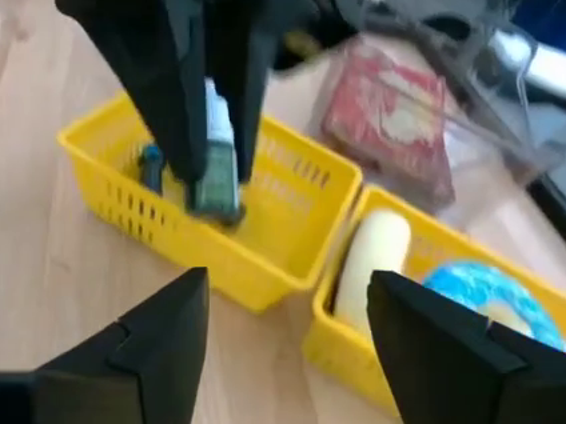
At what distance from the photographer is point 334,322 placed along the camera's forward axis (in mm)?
200

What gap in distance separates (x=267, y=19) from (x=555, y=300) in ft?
0.782

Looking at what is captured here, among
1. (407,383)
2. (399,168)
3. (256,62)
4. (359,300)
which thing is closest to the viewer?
(407,383)

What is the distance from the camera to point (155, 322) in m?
0.073

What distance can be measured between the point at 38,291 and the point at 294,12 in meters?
0.183

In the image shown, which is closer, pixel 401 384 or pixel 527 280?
pixel 401 384

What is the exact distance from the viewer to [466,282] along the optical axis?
24.3 centimetres

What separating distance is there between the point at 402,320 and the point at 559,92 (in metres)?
1.752

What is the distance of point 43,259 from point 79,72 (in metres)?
0.181

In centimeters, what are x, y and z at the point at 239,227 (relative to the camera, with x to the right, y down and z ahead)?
(-3.0, 1.0, 29.0)

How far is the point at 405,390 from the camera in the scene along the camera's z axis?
8.8cm

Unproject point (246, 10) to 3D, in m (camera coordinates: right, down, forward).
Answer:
(-0.014, -0.075, 0.160)

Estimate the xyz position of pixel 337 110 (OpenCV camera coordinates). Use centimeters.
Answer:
(4.3, -8.3, 35.6)

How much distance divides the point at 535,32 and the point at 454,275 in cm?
290.4

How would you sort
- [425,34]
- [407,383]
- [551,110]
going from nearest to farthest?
1. [407,383]
2. [425,34]
3. [551,110]

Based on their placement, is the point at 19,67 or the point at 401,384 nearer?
the point at 401,384

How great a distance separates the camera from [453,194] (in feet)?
1.152

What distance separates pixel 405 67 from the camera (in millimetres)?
447

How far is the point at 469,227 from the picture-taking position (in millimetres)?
377

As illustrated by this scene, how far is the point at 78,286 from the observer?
0.733 ft

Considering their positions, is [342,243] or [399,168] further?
[399,168]

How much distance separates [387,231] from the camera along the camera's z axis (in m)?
0.220

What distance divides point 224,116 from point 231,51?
2.6cm
